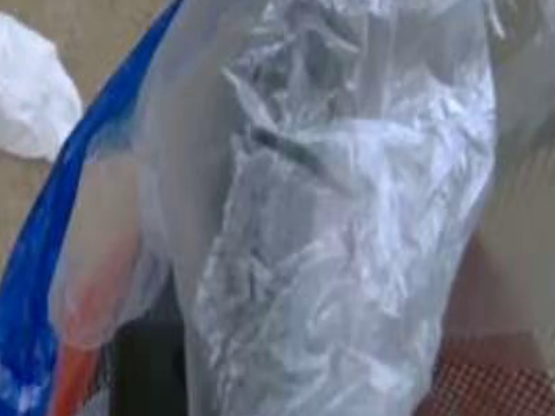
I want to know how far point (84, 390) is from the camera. Depth: 12.3 cm.
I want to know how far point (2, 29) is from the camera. Depth: 49.8 cm.
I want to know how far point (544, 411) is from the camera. Depth: 23.6 cm.
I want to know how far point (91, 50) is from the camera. Depth: 58.0 cm.
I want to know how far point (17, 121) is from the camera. Depth: 49.3 cm.
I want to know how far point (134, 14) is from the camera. Depth: 62.4 cm.
